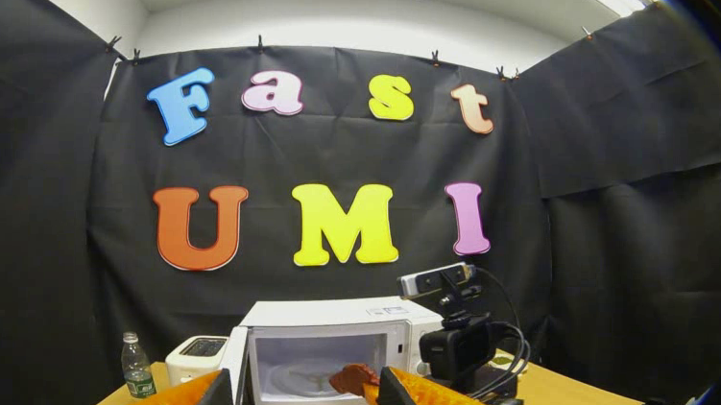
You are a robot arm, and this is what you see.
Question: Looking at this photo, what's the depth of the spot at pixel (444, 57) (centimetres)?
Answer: 134.4 centimetres

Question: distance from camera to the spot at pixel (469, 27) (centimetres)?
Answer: 147.5 centimetres

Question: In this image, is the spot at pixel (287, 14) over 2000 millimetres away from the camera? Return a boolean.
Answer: false

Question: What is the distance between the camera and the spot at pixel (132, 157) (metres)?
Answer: 0.817 metres

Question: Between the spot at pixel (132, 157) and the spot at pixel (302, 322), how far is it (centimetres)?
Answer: 84.8 centimetres

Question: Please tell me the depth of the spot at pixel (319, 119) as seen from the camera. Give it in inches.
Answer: 42.2 inches

